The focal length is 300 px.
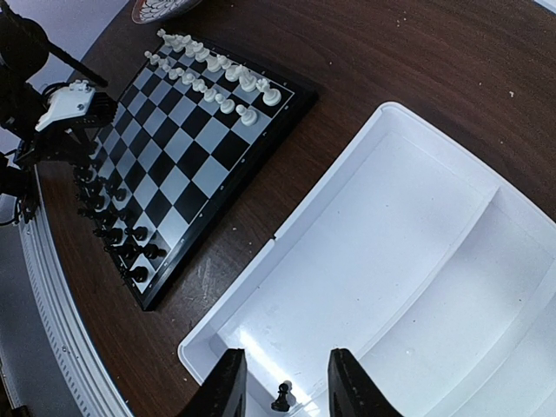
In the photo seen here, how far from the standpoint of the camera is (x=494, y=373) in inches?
6.30

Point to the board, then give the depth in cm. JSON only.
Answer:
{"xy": [187, 165], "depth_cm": 29.1}

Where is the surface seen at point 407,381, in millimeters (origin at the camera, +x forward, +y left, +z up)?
(185, -96, -135)

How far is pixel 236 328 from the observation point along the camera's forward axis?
246 mm

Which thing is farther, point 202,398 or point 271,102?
point 271,102

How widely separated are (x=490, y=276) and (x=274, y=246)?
0.550 feet

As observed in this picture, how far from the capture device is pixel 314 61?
28.3cm

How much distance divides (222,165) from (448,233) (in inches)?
8.12

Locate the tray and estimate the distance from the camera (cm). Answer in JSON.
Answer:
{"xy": [417, 226], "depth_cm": 21.1}

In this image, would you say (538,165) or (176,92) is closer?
(538,165)

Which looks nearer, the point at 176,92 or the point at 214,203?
the point at 214,203

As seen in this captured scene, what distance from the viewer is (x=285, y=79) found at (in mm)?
270

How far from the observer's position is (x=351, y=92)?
0.26 metres

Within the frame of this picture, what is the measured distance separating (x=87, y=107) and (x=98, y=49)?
0.43 metres

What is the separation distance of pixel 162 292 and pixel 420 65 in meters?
0.34

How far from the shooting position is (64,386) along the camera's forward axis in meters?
0.33

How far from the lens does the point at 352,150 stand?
20.4 centimetres

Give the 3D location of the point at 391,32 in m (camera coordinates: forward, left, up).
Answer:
(0.257, -0.114, 0.181)

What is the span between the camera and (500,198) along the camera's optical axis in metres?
0.17
